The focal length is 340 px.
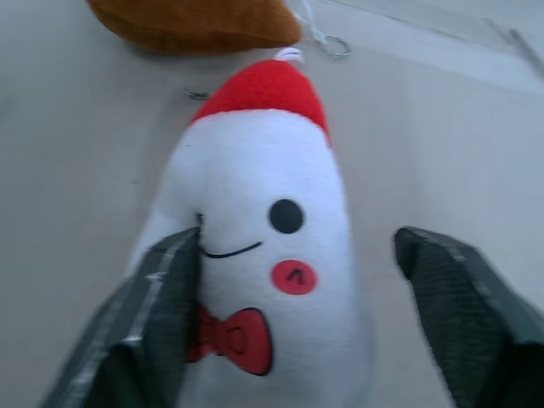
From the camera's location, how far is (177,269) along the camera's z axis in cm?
7.6

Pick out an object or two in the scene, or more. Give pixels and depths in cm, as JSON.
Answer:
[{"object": "white toy", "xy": [264, 221], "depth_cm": 8.7}]

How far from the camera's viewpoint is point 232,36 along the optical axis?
6.30 inches

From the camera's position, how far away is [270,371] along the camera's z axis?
3.08 inches

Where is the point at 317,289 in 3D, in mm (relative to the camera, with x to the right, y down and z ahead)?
(12, 21, 82)

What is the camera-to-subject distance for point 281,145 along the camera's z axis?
100mm

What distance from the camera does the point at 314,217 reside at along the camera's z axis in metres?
0.091

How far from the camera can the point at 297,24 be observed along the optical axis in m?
0.173

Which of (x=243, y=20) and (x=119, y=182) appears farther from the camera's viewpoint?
(x=243, y=20)

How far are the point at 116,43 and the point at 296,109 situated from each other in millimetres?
100

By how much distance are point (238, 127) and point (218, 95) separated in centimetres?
1.8

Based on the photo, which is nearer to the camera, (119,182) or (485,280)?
(485,280)

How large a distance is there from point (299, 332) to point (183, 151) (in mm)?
64

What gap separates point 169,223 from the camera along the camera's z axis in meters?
0.101

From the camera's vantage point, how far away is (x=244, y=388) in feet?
0.263

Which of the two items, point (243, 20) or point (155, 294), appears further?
point (243, 20)

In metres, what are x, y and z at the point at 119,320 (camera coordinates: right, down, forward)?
(-0.028, 0.022, 0.062)
